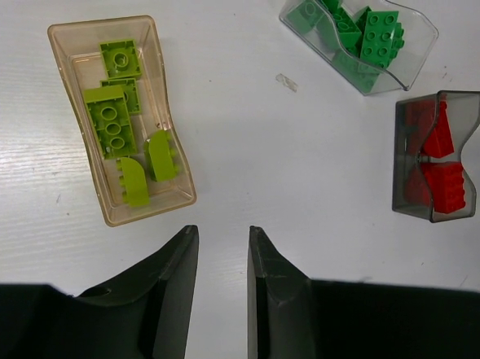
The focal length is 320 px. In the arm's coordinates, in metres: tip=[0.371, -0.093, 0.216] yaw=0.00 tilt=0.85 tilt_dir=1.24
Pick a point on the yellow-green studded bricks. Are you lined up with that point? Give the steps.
Yellow-green studded bricks: pixel (111, 122)
Going straight down, the gripper lands at: (165, 202)
Gap right in the image ≈ -0.044 m
Gap up in the image ≈ 0.070 m
Image right, in the arm's axes = (cos(yaw), sin(yaw)) = (cos(0.00), sin(0.00)) = (1.000, 0.000)
Image up, in the arm's axes = (-sin(yaw), cos(yaw)) = (0.000, 1.000)
Move = gap right × image right + gap up × image up = -0.044 × (1.000, 0.000) + 0.070 × (0.000, 1.000) = (-0.044, 0.070) m
Target = tip + move = (0.371, -0.093) + (-0.044, 0.070) = (0.327, -0.023) m
Length of the move = √((-0.044)² + 0.070²) = 0.083 m
Lined up (within 0.02 m)? 0.083 ≥ 0.02, so no
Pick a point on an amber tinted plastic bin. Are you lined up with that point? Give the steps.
Amber tinted plastic bin: pixel (151, 77)
Going straight down, the gripper lands at: (165, 202)
Gap right in the image ≈ -0.005 m
Gap up in the image ≈ 0.121 m
Image right, in the arm's axes = (cos(yaw), sin(yaw)) = (cos(0.00), sin(0.00)) = (1.000, 0.000)
Image up, in the arm's axes = (-sin(yaw), cos(yaw)) = (0.000, 1.000)
Move = gap right × image right + gap up × image up = -0.005 × (1.000, 0.000) + 0.121 × (0.000, 1.000) = (-0.005, 0.121) m
Target = tip + move = (0.371, -0.093) + (-0.005, 0.121) = (0.366, 0.028) m
Length of the move = √((-0.005)² + 0.121²) = 0.121 m
Lined up (within 0.02 m)? 0.121 ≥ 0.02, so no
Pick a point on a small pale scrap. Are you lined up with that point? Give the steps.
Small pale scrap: pixel (285, 81)
Going straight down, the gripper lands at: (165, 202)
Gap right in the image ≈ 0.148 m
Gap up in the image ≈ 0.133 m
Image right, in the arm's axes = (cos(yaw), sin(yaw)) = (cos(0.00), sin(0.00)) = (1.000, 0.000)
Image up, in the arm's axes = (-sin(yaw), cos(yaw)) = (0.000, 1.000)
Move = gap right × image right + gap up × image up = 0.148 × (1.000, 0.000) + 0.133 × (0.000, 1.000) = (0.148, 0.133) m
Target = tip + move = (0.371, -0.093) + (0.148, 0.133) = (0.519, 0.040) m
Length of the move = √(0.148² + 0.133²) = 0.199 m
Lined up (within 0.02 m)? 0.199 ≥ 0.02, so no
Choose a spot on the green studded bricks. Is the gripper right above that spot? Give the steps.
Green studded bricks: pixel (380, 37)
Going straight down, the gripper lands at: (165, 202)
Gap right in the image ≈ 0.239 m
Gap up in the image ≈ 0.180 m
Image right, in the arm's axes = (cos(yaw), sin(yaw)) = (cos(0.00), sin(0.00)) = (1.000, 0.000)
Image up, in the arm's axes = (-sin(yaw), cos(yaw)) = (0.000, 1.000)
Move = gap right × image right + gap up × image up = 0.239 × (1.000, 0.000) + 0.180 × (0.000, 1.000) = (0.239, 0.180) m
Target = tip + move = (0.371, -0.093) + (0.239, 0.180) = (0.610, 0.087) m
Length of the move = √(0.239² + 0.180²) = 0.299 m
Lined up (within 0.02 m)? 0.299 ≥ 0.02, so no
